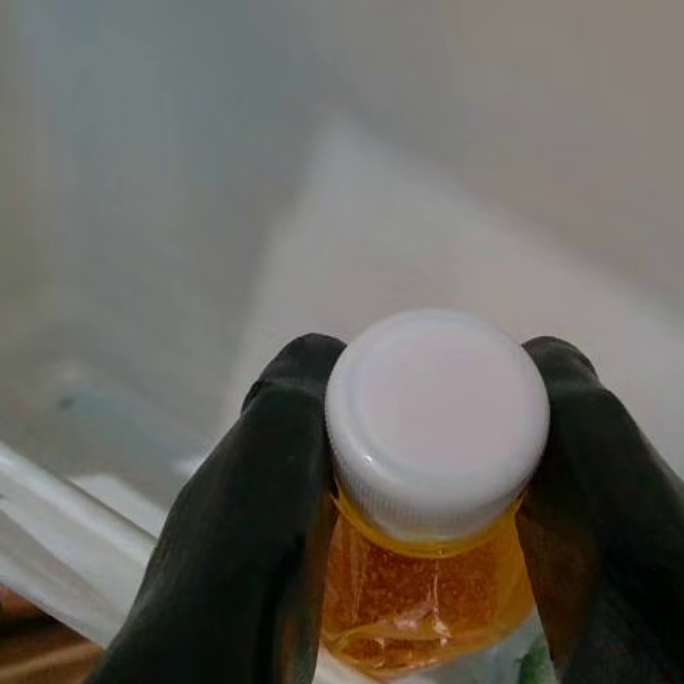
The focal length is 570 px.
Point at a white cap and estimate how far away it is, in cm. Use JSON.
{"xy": [438, 409], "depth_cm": 6.9}
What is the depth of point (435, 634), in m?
0.10
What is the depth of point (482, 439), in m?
0.07
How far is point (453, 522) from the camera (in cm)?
6.9
